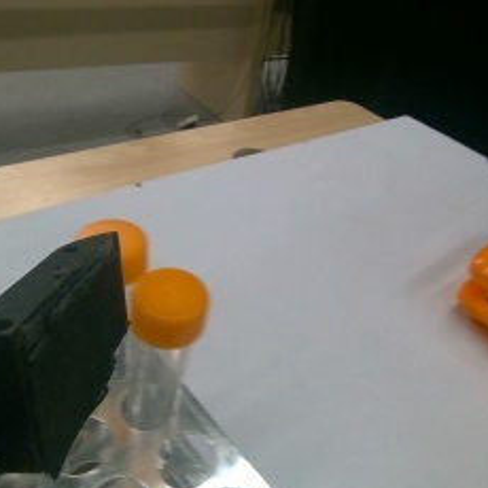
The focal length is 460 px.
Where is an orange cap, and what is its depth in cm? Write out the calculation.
Pixel: (170, 298)
Endpoints: (161, 346), (176, 269)
Apparent size = sqrt((176 - 161)^2 + (346 - 269)^2) = 78 px
Real size: about 2.1 cm
Depth = focal length * real size / apparent size = 460 * 2.1 / 78 = 12.4 cm
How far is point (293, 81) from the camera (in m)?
1.48
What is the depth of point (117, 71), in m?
2.29
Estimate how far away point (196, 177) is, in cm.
40.9
